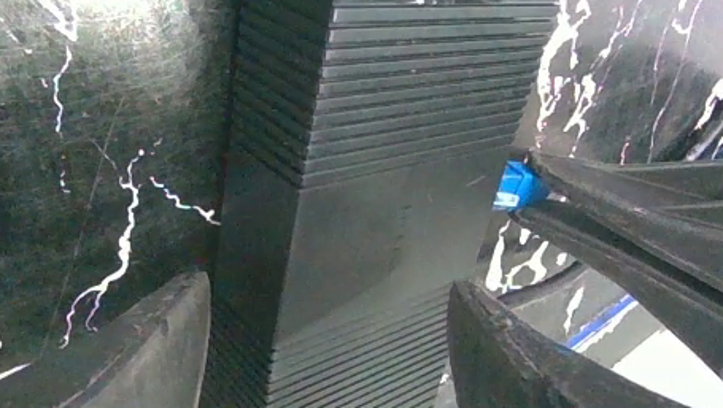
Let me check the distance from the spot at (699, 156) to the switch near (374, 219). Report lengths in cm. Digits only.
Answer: 25.3
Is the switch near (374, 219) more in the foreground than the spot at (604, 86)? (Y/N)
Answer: Y
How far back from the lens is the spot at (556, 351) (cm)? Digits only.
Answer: 10.0
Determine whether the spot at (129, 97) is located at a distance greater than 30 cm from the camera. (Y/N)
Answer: N
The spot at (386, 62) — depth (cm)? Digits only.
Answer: 12.4
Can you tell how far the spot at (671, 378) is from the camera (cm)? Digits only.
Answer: 52.1
